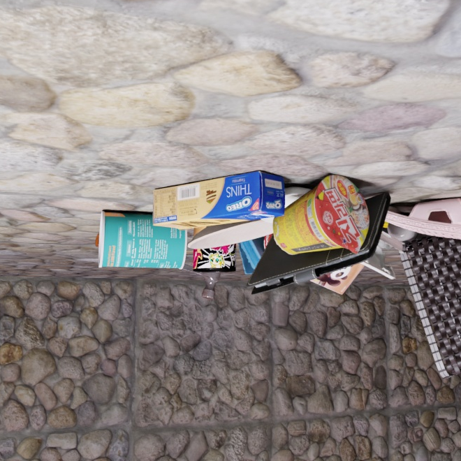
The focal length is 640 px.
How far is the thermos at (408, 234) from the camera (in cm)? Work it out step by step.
Edges: (387, 216), (428, 225)
Real size across the view ≈ 8.3 cm
Size in the image = √((428 - 387)² + (225 - 216)²) = 42 px
Depth = focal length · real size / size in the image = 640 · 8.3 / 42 = 126.5 cm
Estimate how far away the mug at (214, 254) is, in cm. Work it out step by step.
Edges: (192, 252), (235, 252)
Real size across the view ≈ 8.4 cm
Size in the image = 235 - 192 = 43 px
Depth = focal length · real size / size in the image = 640 · 8.4 / 43 = 125.0 cm
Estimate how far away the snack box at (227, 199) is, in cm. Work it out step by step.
Edges: (153, 209), (284, 191)
Real size across the view ≈ 18.6 cm
Size in the image = √((284 - 153)² + (209 - 191)²) = 132 px
Depth = focal length · real size / size in the image = 640 · 18.6 / 132 = 90.2 cm
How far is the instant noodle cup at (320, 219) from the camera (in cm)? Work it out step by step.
Edges: (273, 220), (369, 221)
Real size across the view ≈ 13.3 cm
Size in the image = √((369 - 273)² + (221 - 220)²) = 96 px
Depth = focal length · real size / size in the image = 640 · 13.3 / 96 = 88.7 cm
